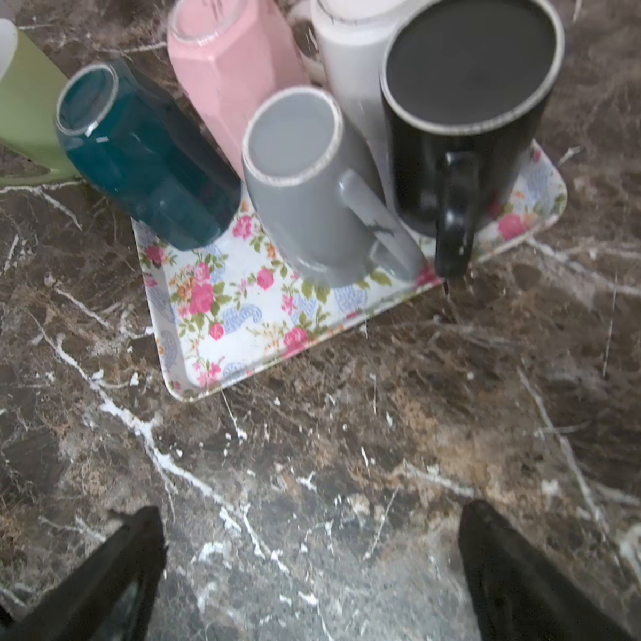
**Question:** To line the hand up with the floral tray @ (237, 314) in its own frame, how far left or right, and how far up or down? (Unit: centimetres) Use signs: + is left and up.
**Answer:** 5.6, -3.6

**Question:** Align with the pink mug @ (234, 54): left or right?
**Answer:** left

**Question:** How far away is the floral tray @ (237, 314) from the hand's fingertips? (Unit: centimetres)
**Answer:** 20.0

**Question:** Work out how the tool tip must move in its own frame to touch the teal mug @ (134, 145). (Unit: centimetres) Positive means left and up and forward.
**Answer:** 10.5, 7.7, 17.5

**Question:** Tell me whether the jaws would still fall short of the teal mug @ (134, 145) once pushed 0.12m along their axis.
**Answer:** yes

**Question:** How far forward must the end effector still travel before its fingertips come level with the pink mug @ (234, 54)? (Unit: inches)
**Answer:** 6.9

